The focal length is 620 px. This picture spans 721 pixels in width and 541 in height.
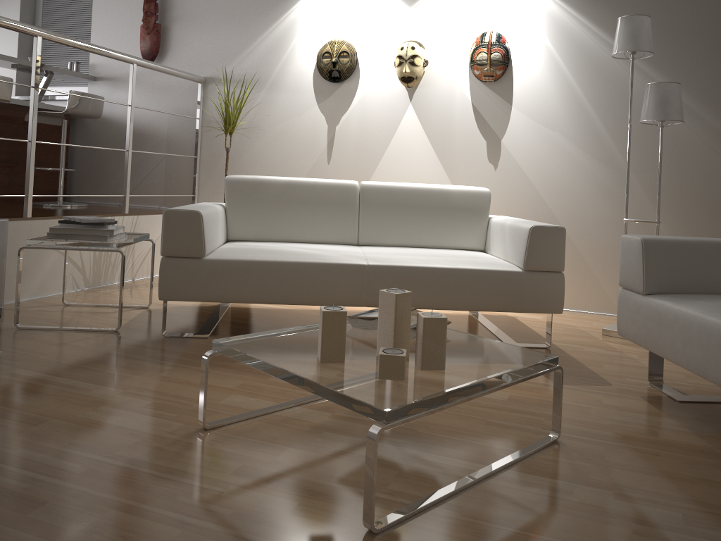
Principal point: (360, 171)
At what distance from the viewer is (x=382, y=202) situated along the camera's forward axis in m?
3.33

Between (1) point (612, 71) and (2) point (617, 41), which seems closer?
(2) point (617, 41)

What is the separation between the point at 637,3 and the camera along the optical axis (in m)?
3.74

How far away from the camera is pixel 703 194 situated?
141 inches

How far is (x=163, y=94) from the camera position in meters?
4.97

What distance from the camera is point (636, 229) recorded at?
3695 millimetres

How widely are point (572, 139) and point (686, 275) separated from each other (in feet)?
5.67

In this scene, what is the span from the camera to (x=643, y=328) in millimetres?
2179

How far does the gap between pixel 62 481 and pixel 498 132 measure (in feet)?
10.4

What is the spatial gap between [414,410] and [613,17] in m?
3.18

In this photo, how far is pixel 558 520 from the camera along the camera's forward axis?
1.37 m

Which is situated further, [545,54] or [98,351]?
[545,54]

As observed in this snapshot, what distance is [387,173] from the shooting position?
4.27 metres

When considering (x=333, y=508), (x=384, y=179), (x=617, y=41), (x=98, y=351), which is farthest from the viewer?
(x=384, y=179)

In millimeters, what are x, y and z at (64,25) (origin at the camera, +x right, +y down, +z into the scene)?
(-2670, -1323, 5561)

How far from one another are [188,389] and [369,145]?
2.50 m

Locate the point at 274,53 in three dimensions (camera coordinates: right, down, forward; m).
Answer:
(-0.65, -0.89, 4.62)

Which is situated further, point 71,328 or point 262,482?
point 71,328

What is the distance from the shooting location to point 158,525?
4.16 feet

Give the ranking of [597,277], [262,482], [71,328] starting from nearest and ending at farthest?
[262,482] < [71,328] < [597,277]

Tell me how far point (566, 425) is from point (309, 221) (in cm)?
171

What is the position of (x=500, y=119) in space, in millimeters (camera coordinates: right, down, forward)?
(908, -340, 4005)

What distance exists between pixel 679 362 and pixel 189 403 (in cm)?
156
